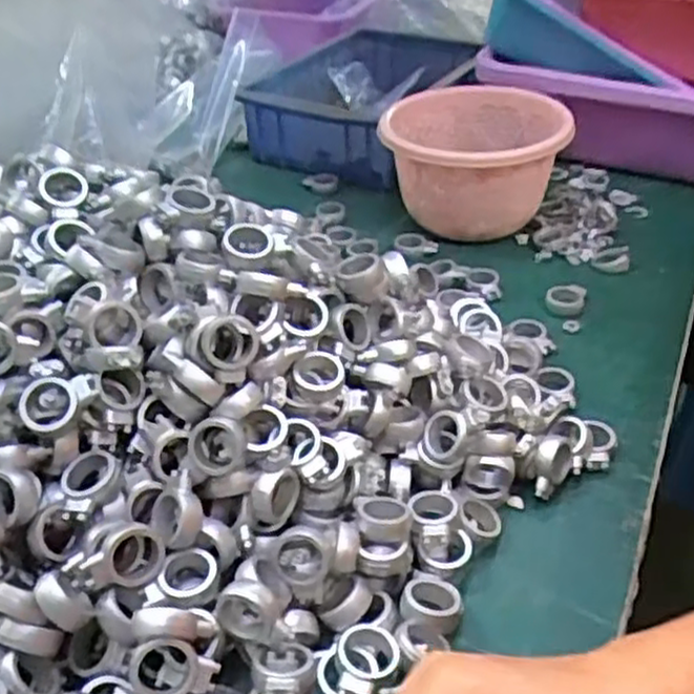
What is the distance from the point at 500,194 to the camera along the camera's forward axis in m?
0.607

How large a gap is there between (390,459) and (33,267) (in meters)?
0.215

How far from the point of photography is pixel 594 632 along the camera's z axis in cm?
36.7

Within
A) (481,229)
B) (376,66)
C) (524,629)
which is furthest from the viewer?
(376,66)

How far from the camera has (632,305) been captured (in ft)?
1.856

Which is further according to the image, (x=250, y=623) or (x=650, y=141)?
(x=650, y=141)

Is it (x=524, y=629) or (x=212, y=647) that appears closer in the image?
(x=212, y=647)

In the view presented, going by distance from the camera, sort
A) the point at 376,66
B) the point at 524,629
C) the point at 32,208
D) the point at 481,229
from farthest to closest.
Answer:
1. the point at 376,66
2. the point at 481,229
3. the point at 32,208
4. the point at 524,629

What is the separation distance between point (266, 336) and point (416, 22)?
2.395ft

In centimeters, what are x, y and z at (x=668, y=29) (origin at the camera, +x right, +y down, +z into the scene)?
(23.3, -23.0, 58.5)

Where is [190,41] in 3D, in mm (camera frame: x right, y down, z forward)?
(-183, -357, 948)

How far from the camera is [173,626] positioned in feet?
1.035

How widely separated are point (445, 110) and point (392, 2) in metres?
0.384

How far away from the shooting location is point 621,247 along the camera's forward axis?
0.599 metres

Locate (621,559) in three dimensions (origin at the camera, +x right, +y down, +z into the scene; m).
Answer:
(0.136, 0.105, 0.398)

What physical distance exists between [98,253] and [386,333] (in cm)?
15.8

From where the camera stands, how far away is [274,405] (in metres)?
0.387

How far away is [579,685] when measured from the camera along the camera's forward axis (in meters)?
0.253

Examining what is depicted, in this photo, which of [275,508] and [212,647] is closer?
[212,647]

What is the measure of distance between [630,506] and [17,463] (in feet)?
1.001

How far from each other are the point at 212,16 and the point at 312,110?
1.448ft

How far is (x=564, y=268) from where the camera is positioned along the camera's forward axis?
0.597 m

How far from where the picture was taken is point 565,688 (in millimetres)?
250
